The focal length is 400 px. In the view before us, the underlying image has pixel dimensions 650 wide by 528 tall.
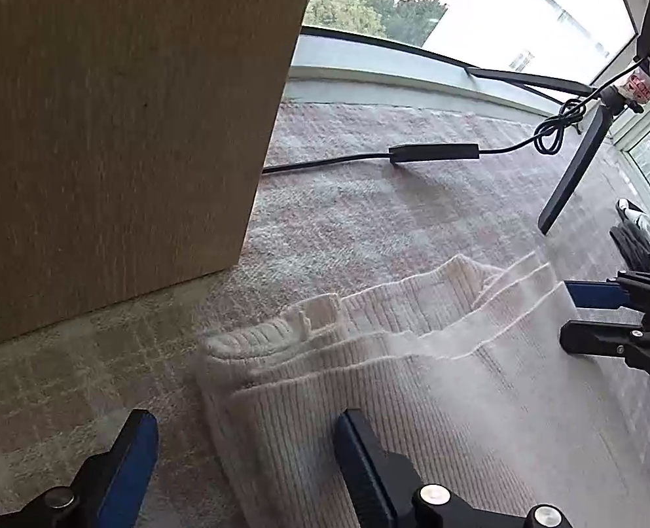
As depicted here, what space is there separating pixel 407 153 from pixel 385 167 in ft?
0.06

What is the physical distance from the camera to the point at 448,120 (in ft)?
1.15

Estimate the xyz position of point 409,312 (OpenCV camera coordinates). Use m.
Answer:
(0.043, 0.023, 0.200)

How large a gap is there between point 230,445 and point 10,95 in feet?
0.41

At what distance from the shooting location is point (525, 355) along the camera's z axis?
0.652ft

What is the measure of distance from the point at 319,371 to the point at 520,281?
6.27 inches

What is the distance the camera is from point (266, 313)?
16.3cm

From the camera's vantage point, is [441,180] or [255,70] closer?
[255,70]

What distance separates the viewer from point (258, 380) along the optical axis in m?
0.13

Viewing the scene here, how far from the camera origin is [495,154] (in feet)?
1.20

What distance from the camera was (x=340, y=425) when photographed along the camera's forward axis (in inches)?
4.41

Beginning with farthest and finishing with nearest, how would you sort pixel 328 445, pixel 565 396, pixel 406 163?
1. pixel 406 163
2. pixel 565 396
3. pixel 328 445

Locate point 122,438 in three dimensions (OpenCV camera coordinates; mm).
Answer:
(-52, 45, 89)

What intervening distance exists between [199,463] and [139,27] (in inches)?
5.20

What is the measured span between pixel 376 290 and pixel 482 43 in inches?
15.98

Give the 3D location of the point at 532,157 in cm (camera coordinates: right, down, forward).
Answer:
(25.3, -13.1, 42.9)

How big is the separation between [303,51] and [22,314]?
0.837 feet

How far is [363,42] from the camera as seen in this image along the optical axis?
32.0 cm

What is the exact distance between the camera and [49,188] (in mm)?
81

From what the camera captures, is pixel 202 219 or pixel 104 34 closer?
pixel 104 34

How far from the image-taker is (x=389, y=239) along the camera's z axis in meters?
0.22

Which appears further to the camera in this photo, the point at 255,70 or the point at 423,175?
the point at 423,175

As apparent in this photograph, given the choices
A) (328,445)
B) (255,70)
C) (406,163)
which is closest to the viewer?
(255,70)
